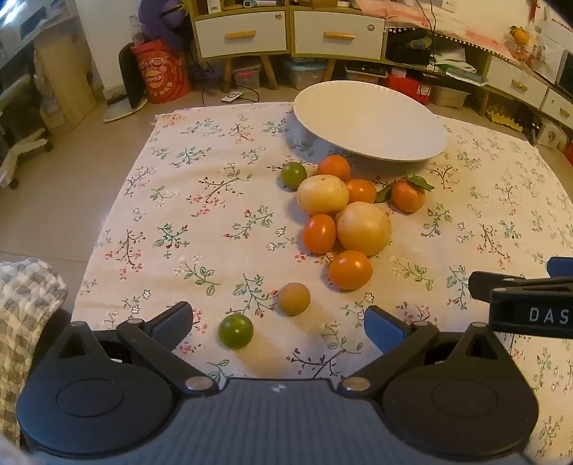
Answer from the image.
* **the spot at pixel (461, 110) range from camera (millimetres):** 1001
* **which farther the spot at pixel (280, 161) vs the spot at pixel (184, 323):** spot at pixel (280, 161)
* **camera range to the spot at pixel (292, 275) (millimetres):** 233
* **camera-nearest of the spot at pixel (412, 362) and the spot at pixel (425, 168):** spot at pixel (412, 362)
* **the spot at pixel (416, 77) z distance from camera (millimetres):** 912
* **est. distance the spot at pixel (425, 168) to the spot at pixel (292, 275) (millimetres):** 226
